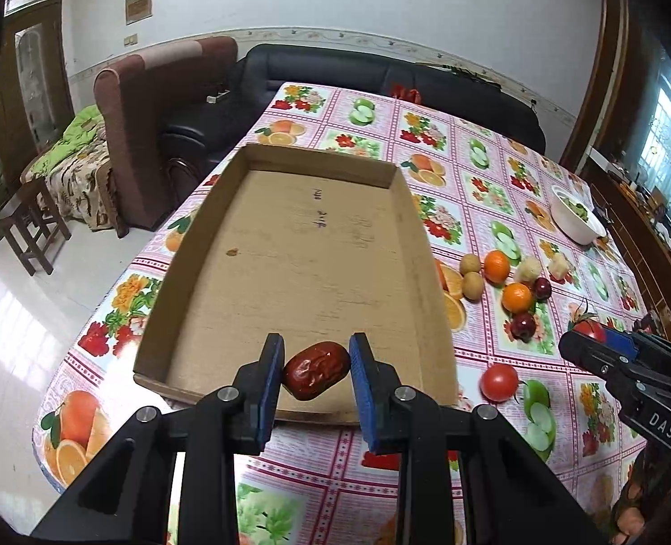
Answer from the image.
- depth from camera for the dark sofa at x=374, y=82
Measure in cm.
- 120.7 cm
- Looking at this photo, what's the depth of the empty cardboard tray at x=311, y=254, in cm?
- 26.0 cm
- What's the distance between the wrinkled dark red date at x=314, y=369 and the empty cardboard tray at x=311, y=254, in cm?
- 16.5 cm
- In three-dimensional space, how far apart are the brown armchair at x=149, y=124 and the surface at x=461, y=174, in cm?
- 127.2 cm
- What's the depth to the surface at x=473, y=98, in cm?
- 117.0 cm
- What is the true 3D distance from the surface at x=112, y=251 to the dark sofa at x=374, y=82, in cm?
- 168.1 cm
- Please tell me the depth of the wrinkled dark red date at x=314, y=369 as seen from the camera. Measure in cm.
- 10.5 cm
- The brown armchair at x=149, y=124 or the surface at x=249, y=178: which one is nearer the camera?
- the surface at x=249, y=178
